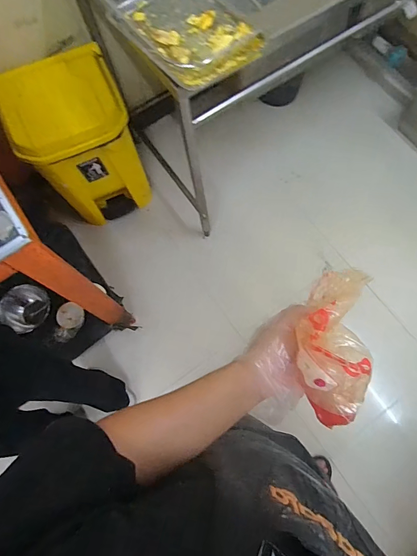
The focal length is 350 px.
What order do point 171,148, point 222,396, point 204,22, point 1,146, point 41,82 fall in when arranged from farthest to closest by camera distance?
point 171,148 > point 1,146 > point 41,82 > point 204,22 > point 222,396

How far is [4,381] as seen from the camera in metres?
1.361

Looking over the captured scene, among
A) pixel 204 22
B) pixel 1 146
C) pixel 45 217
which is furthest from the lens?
pixel 45 217

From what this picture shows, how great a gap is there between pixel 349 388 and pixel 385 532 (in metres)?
1.462

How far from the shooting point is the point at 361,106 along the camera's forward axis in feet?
6.014

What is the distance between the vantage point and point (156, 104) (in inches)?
68.19

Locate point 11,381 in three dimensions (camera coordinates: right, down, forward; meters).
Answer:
(-0.746, 0.397, 1.372)

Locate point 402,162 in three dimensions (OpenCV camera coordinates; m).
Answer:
(1.043, -0.619, 1.804)

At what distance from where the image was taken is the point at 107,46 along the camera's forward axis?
4.823 ft

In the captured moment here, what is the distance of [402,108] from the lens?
67.71 inches

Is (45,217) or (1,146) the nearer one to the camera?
(1,146)

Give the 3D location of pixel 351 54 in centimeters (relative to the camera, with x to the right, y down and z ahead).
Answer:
(72.5, -112.4, 172.7)

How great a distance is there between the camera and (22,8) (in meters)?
1.254

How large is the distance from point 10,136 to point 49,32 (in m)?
0.461

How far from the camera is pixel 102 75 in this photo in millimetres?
1178

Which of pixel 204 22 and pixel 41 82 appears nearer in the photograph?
pixel 204 22

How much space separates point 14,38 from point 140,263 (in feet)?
3.055

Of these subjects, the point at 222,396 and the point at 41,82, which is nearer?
the point at 222,396

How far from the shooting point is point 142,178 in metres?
1.578

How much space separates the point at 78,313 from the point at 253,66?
3.578ft

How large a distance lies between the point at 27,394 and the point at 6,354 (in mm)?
175

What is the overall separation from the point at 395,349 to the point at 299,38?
1.265 meters

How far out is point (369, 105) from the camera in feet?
5.931
